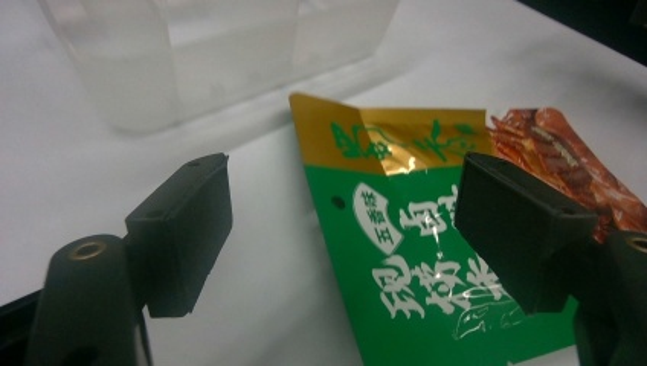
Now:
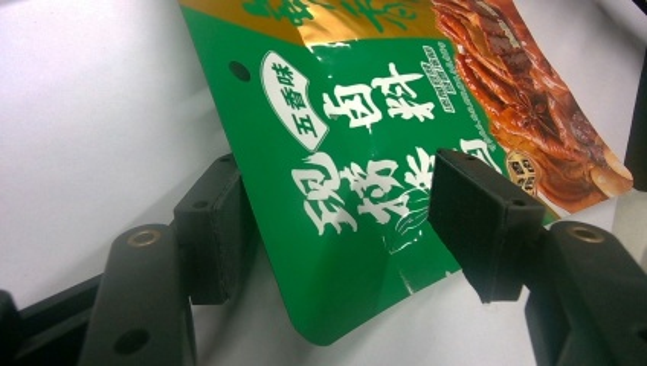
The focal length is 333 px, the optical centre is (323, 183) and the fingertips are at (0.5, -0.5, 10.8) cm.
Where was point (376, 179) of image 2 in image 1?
[442, 277]
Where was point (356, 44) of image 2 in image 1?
[425, 172]
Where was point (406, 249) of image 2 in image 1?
[470, 336]
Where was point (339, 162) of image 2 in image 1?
[411, 262]
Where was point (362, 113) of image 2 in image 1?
[430, 224]
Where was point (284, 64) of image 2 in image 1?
[370, 191]
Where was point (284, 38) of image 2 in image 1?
[370, 172]
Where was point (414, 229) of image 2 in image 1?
[476, 319]
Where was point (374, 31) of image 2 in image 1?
[439, 161]
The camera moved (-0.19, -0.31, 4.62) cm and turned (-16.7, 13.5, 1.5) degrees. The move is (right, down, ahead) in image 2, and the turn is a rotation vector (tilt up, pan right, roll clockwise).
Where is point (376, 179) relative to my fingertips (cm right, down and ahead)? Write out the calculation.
In image 1: (442, 277)
Lens distortion: small
Corrected for the turn = (442, 277) rotated by (16.7, -13.5, -1.5) degrees = (357, 173)
Disparity in x = 357 − 376 = -19 px
Pixels from centre = 357 − 323 = 34 px
Depth = (focal length × move right − pixels from centre × move ahead) ÷ disparity = (333 × (-0.19) − 34 × 4.62) ÷ (-19) = (-63.27 − 157.08) ÷ (-19) = -220.35 ÷ (-19) = 11.6 cm
Right of the camera = (x − centre x) × depth ÷ focal length = (376 − 323) × 11.6 ÷ 333 = 1.8 cm
Down from the camera = (y − centre y) × depth ÷ focal length = (179 − 183) × 11.6 ÷ 333 = -0.1 cm
Offset = (right, down, depth) − fingertips = (1.8, -0.1, 11.6) − (0.5, -0.5, 10.8) = (1.3, 0.4, 0.8) cm
Between the fingers? maybe
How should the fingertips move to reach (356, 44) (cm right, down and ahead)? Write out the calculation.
In image 1: (425, 172)
Lens distortion: small
Corrected for the turn = (425, 172) rotated by (16.7, -13.5, -1.5) degrees = (345, 72)
Disparity in y = 72 − 44 = 28 px
Pixels from centre = 72 − 183 = -111 px
Depth = (focal length × move down − pixels from centre × move ahead) ÷ disparity = (333 × (-0.31) − (-111) × 4.62) ÷ 28 = (-103.23 − (-512.82)) ÷ 28 = 409.59 ÷ 28 = 14.6 cm
Right of the camera = (x − centre x) × depth ÷ focal length = (356 − 323) × 14.6 ÷ 333 = 1.4 cm
Down from the camera = (y − centre y) × depth ÷ focal length = (44 − 183) × 14.6 ÷ 333 = -6.1 cm
Offset = (right, down, depth) − fingertips = (1.4, -6.1, 14.6) − (0.5, -0.5, 10.8) = (0.9, -5.6, 3.8) cm
Between the fingers? no
